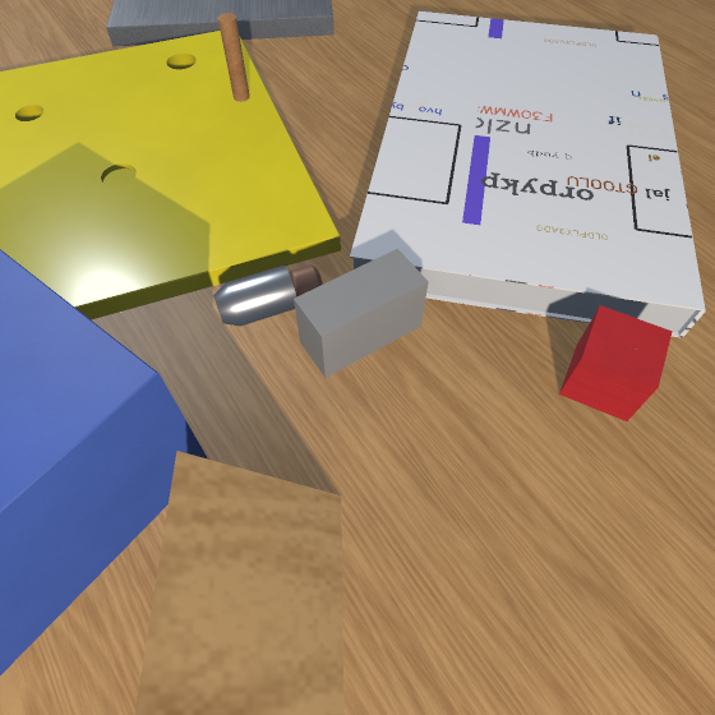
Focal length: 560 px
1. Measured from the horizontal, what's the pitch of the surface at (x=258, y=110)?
0 deg.
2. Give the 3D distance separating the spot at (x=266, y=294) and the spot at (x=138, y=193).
10.5 centimeters.
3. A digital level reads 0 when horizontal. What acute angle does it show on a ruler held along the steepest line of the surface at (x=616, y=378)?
89 deg.
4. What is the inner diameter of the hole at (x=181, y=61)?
1.9 centimeters.
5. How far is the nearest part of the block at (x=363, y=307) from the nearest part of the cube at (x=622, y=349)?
6.7 centimeters.
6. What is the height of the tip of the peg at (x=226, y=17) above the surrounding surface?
4.6 centimeters.
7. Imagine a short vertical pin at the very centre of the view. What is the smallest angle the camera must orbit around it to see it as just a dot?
33 deg.
